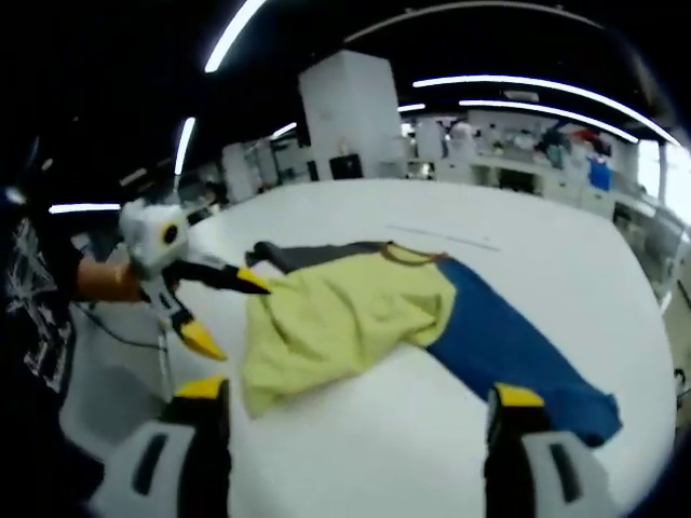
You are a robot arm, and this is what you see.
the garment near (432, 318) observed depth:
0.267 m
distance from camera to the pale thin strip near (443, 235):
0.480 m
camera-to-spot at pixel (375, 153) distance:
2.649 m
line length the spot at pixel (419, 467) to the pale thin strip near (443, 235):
0.455 m
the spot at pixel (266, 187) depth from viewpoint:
5.474 m
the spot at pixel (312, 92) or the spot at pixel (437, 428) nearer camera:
the spot at pixel (437, 428)
